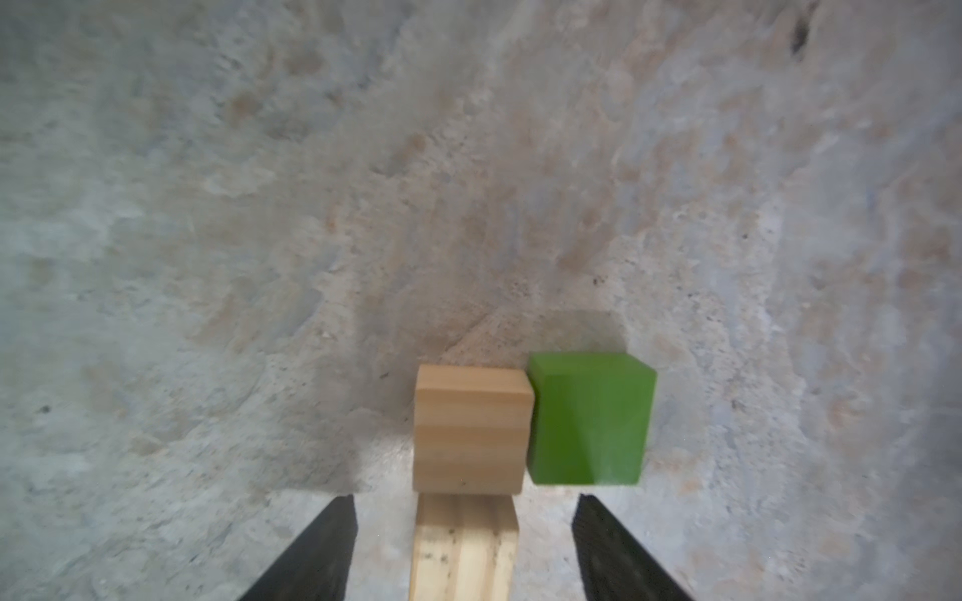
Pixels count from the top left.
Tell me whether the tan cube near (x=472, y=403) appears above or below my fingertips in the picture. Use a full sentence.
In the picture, the tan cube near (x=472, y=403) is above the fingertips.
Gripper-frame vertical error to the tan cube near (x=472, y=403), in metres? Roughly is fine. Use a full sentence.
The TCP, moving up or down in the end effector's frame to center on the tan cube near (x=472, y=403), needs to go 0.03 meters up.
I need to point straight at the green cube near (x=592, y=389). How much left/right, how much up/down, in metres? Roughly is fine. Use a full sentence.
Lining the jaws up with the green cube near (x=592, y=389) requires a translation of 0.03 meters right and 0.03 meters up.
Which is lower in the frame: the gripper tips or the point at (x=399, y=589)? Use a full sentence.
In the frame, the point at (x=399, y=589) appears lower than the gripper tips.
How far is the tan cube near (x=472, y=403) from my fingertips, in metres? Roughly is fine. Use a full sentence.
The separation between the fingertips and the tan cube near (x=472, y=403) measures 0.03 meters.
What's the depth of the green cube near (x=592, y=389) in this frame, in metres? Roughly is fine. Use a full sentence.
Relative to the camera, the green cube near (x=592, y=389) sits at a depth of 0.08 meters.
